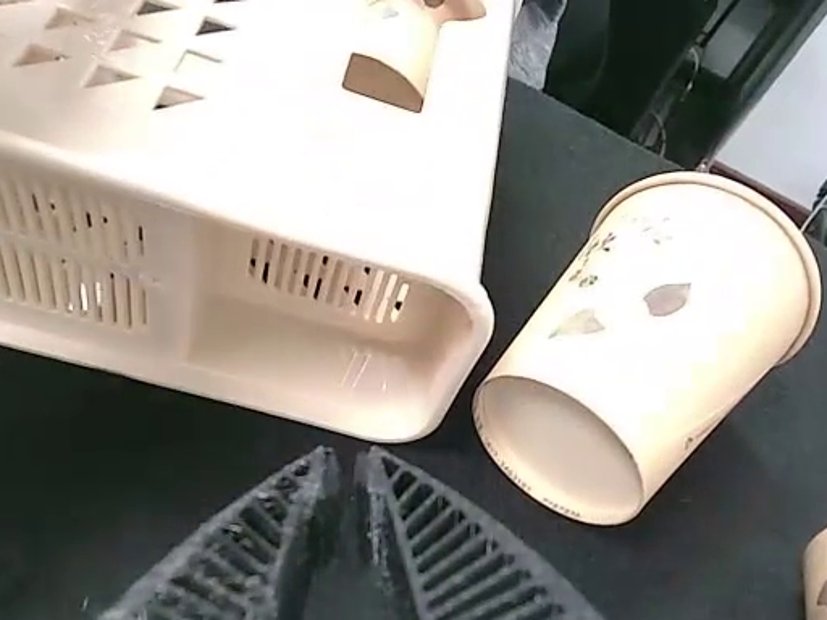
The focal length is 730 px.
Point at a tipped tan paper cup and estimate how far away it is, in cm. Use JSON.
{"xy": [651, 370], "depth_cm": 18.7}
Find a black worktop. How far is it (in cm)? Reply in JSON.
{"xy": [34, 469], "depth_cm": 18.7}
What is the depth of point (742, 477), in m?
0.25
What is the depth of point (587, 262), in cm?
21.3
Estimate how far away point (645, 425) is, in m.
0.18
